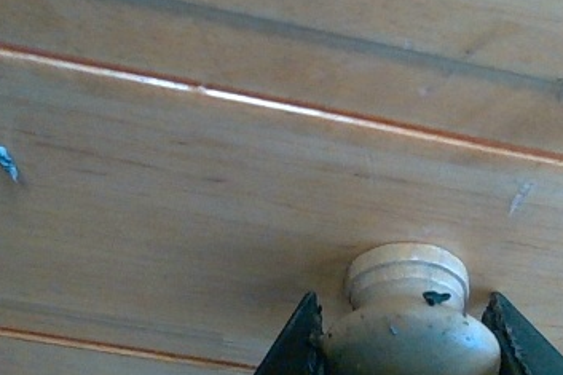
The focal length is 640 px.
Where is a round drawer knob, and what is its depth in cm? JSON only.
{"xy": [410, 359], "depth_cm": 7.9}
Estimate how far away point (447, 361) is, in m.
0.079
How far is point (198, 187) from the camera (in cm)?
8.6
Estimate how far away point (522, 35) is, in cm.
7.0
